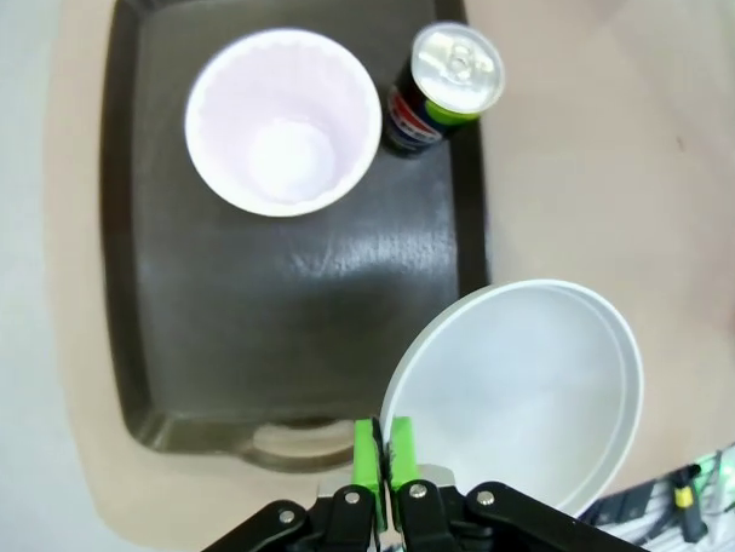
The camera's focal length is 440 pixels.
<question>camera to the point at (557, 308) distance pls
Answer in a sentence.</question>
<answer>It's 16.3 cm away.</answer>
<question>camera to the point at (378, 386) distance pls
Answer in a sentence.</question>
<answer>It's 33.2 cm away.</answer>
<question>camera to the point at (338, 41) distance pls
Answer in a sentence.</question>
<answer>It's 31.1 cm away.</answer>
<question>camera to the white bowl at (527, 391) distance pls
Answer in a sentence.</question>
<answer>It's 17.3 cm away.</answer>
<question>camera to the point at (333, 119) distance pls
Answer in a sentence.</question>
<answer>It's 27.8 cm away.</answer>
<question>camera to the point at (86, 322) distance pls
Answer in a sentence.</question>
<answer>It's 30.4 cm away.</answer>
